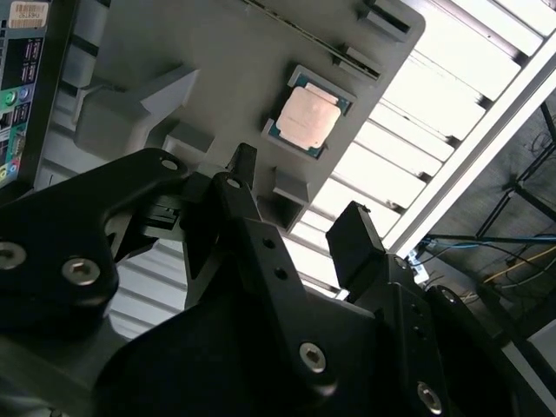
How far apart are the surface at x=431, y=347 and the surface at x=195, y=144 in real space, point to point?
9.1 inches

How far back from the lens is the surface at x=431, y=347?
3.1 inches

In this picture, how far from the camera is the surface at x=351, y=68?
9.9 inches

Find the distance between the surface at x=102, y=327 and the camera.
2.5 inches

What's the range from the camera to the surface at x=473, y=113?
11.7 inches

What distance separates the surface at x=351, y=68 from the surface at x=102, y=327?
9.5 inches

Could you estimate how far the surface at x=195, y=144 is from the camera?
10.7 inches

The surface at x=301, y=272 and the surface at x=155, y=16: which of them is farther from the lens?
The surface at x=301, y=272

